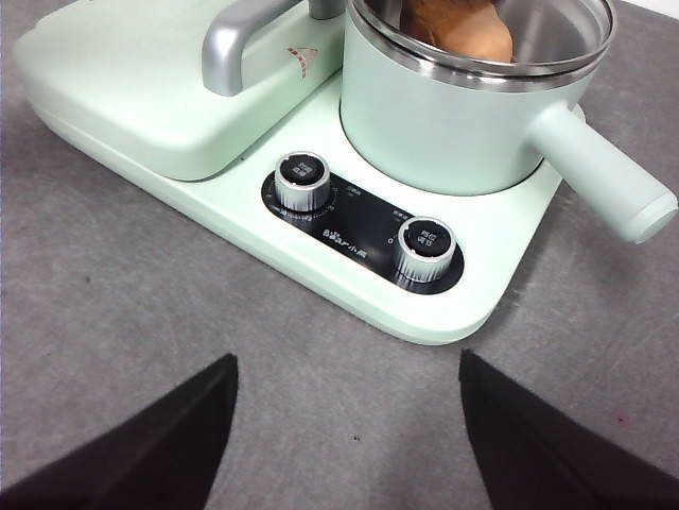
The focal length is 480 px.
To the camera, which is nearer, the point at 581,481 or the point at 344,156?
the point at 581,481

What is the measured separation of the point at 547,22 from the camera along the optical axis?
0.317m

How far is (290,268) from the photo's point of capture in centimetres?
28.4

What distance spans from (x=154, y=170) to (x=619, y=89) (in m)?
0.453

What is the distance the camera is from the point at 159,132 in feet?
0.907

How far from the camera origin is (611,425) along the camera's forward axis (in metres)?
0.289

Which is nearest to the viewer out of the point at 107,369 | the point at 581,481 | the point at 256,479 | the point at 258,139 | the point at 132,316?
the point at 581,481

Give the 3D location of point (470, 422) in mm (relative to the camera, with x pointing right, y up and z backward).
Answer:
(29, -39, -112)

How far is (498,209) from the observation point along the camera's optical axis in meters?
0.308

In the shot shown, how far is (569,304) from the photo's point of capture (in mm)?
337

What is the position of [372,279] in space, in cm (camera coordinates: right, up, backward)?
(1.4, -1.5, -26.9)

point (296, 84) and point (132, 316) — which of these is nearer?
point (132, 316)

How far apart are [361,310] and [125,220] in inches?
7.49

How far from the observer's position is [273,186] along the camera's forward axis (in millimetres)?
300

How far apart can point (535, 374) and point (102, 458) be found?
28.1 cm

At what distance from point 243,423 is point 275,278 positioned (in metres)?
0.097

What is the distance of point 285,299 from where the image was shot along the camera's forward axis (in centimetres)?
31.9
